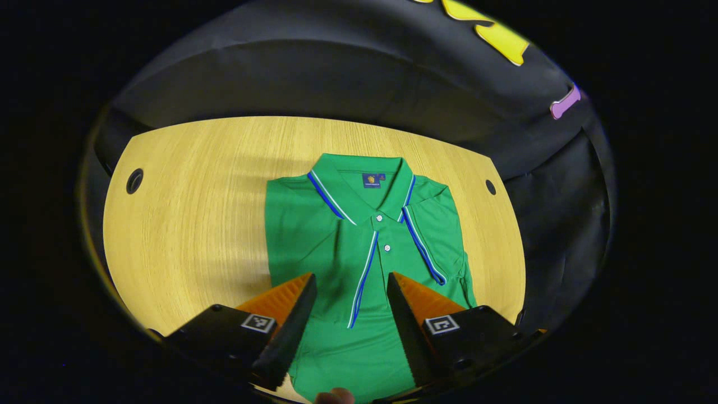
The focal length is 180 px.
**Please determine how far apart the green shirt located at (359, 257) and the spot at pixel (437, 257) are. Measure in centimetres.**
around 12 centimetres

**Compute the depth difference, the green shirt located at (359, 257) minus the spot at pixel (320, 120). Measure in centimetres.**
around -9 centimetres

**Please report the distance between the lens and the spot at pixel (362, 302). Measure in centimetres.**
around 18 centimetres

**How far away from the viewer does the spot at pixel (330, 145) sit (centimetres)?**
around 27 centimetres

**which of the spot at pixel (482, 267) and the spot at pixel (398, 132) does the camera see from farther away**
the spot at pixel (398, 132)

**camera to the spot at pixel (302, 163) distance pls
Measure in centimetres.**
around 24 centimetres

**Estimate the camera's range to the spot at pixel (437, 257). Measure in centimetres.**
around 24 centimetres

